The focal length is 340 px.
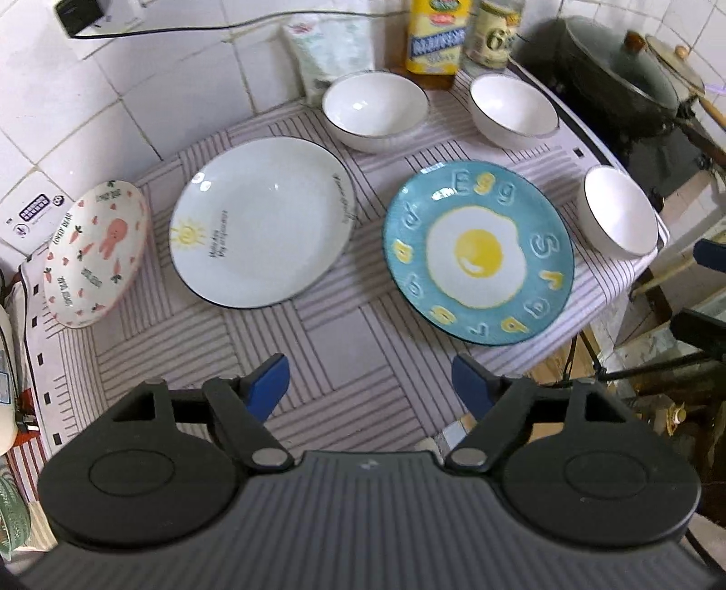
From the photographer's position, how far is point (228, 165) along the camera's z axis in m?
0.36

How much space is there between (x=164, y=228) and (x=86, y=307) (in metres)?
0.16

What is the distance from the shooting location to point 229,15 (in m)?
0.27

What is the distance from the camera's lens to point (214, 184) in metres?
0.36

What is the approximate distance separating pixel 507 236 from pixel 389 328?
168mm

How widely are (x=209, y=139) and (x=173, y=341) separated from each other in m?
0.28

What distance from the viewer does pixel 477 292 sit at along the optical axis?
342 mm

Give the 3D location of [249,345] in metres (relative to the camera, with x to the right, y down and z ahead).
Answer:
(-0.118, 0.057, 0.336)

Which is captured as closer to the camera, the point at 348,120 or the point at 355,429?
the point at 355,429

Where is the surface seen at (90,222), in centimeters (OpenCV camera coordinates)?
(-40.2, -10.0, 37.3)

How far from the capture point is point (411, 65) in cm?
39.4

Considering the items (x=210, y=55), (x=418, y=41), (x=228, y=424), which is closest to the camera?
(x=228, y=424)

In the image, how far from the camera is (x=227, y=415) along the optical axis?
7.7 centimetres

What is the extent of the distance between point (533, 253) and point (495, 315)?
0.09 metres

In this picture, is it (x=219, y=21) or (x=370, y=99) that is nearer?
(x=219, y=21)

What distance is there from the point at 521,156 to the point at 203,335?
1.488 feet

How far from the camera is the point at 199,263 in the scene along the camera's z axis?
32.6cm

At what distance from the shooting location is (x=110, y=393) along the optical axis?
0.32 meters

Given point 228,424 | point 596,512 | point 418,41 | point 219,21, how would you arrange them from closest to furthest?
point 596,512 → point 228,424 → point 219,21 → point 418,41

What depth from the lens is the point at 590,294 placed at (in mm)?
343

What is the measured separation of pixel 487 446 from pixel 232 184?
1.253 ft

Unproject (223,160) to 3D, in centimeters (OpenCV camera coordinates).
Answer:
(-16.6, -15.5, 36.0)
